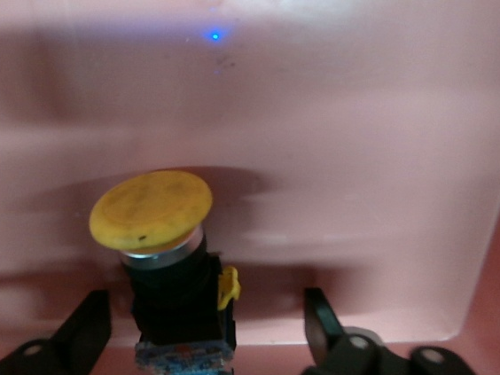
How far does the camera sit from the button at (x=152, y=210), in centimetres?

11.3cm from the camera.

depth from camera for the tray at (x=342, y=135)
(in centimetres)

It's 12.1cm away.

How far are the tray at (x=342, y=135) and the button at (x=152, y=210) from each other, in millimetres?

They're about 70mm apart.

